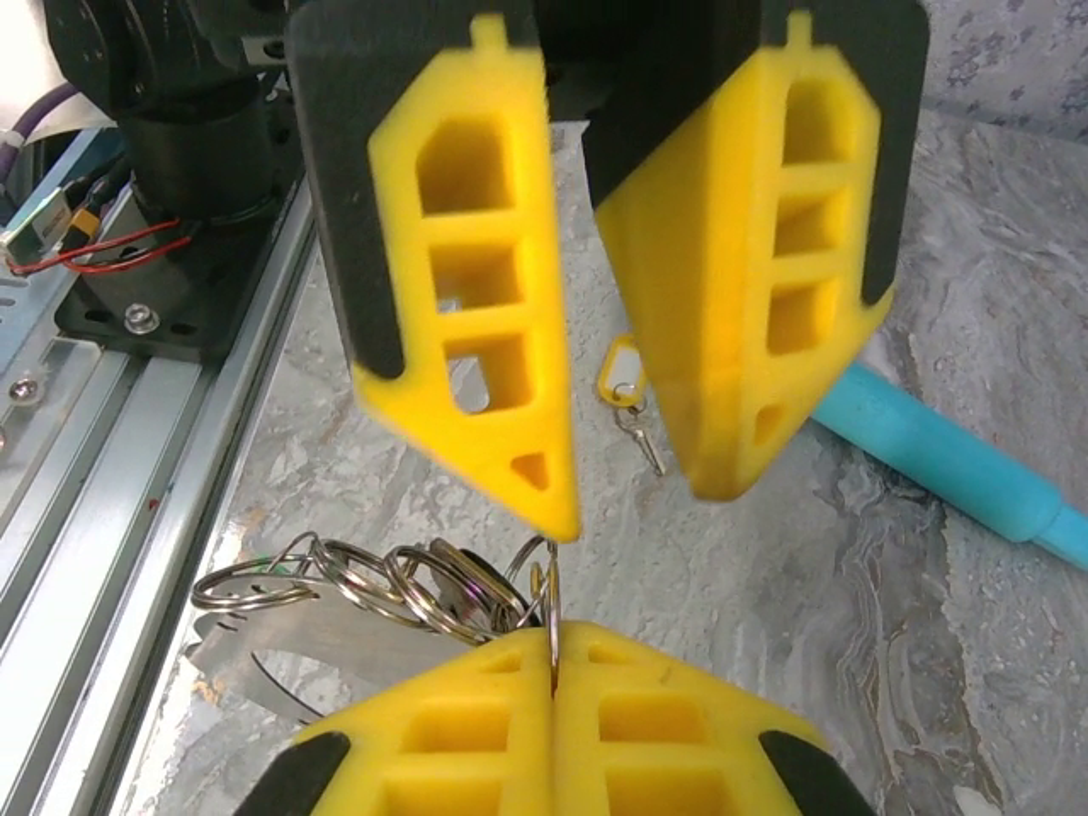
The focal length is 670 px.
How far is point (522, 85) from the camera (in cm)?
7.0
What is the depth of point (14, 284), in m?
0.291
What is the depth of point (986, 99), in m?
0.598
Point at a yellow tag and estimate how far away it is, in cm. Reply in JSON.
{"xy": [621, 383], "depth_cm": 31.7}
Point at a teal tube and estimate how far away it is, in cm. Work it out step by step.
Location: (874, 415)
Endpoints: (945, 499), (981, 441)
Apparent span = √((981 − 945)² + (499 − 441)²) = 68 px
Actual span ≈ 3.1 cm
Distance from the camera = focal length × actual span / apparent span = 670 × 3.1 / 68 = 30.5 cm
